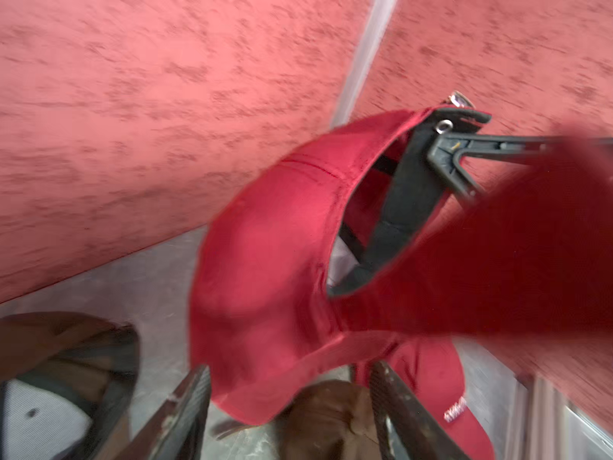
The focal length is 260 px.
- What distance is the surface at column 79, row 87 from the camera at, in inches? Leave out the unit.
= 11.4
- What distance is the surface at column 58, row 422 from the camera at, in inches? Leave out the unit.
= 11.7
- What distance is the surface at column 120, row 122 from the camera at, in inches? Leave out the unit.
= 13.6
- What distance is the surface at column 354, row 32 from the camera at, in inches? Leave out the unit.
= 23.8
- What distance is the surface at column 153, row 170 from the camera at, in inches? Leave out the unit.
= 16.7
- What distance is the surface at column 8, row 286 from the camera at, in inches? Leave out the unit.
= 14.3
